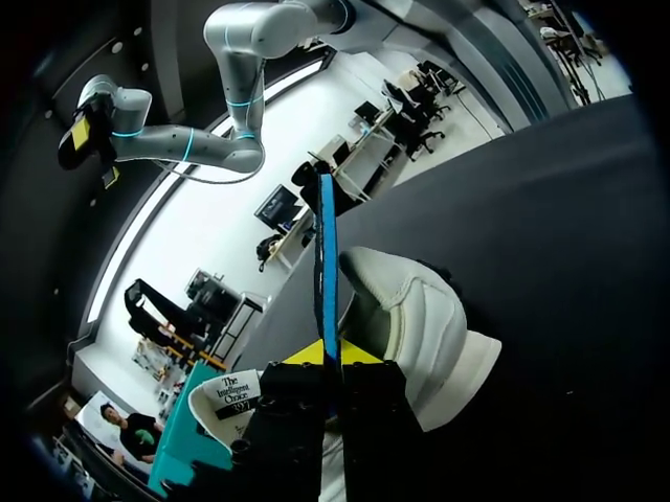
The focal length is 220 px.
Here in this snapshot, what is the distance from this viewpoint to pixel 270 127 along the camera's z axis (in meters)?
3.120

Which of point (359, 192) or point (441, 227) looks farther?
point (359, 192)

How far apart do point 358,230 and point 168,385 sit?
3.580 m

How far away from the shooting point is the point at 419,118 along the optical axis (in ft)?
9.673

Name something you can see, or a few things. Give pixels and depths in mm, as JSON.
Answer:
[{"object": "shoe", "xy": [419, 315], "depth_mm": 108}]

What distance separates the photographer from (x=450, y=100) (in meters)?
3.212

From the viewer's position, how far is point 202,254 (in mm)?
2647

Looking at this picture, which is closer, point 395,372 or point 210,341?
point 395,372

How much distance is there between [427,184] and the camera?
14.52 inches

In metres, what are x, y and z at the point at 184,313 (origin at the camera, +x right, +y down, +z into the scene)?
(-1.444, 0.554, 1.750)

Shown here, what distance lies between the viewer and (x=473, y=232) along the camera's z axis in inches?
8.15

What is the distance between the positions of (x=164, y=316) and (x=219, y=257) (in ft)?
3.957

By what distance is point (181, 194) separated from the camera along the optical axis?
8.424 feet

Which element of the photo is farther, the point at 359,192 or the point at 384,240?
the point at 359,192

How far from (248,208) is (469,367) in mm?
3196

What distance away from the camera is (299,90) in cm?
336.4

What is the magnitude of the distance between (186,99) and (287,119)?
1.777 m

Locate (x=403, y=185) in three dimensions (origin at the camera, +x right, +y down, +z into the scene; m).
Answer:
(0.159, -0.160, 0.465)
